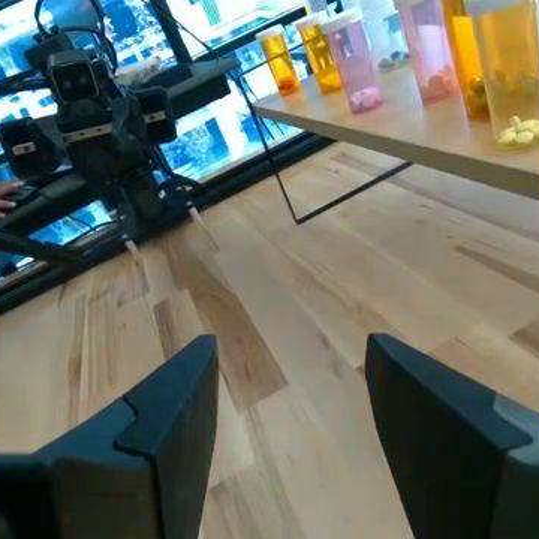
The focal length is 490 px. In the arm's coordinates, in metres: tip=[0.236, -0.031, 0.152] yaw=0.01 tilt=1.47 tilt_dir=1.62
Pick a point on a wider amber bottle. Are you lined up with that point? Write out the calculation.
Wider amber bottle: at (458, 23)
Spot straight below the gripper: below the image
Gap right in the image ≈ 0.102 m
Gap up in the image ≈ 0.155 m
Image right, in the arm's axes = (cos(yaw), sin(yaw)) = (cos(0.01), sin(0.01)) = (1.000, 0.010)
Image up, in the arm's axes = (-sin(yaw), cos(yaw)) = (-0.010, 1.000)
Move = gap right × image right + gap up × image up = 0.102 × (1.000, 0.010) + 0.155 × (-0.010, 1.000) = (0.100, 0.156) m
Target = tip + move = (0.236, -0.031) + (0.100, 0.156) = (0.336, 0.125) m
Distance to move = √(0.100² + 0.156²) = 0.185 m
Lined up (within 0.02 m)? 0.185 ≥ 0.02, so no
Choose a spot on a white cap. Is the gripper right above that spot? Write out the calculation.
White cap: at (336, 24)
Spot straight below the gripper: below the image
Gap right in the image ≈ 0.065 m
Gap up in the image ≈ 0.260 m
Image right, in the arm's axes = (cos(yaw), sin(yaw)) = (cos(0.01), sin(0.01)) = (1.000, 0.010)
Image up, in the arm's axes = (-sin(yaw), cos(yaw)) = (-0.010, 1.000)
Move = gap right × image right + gap up × image up = 0.065 × (1.000, 0.010) + 0.260 × (-0.010, 1.000) = (0.062, 0.261) m
Target = tip + move = (0.236, -0.031) + (0.062, 0.261) = (0.298, 0.230) m
Distance to move = √(0.062² + 0.261²) = 0.268 m
Lined up (within 0.02 m)? 0.268 ≥ 0.02, so no
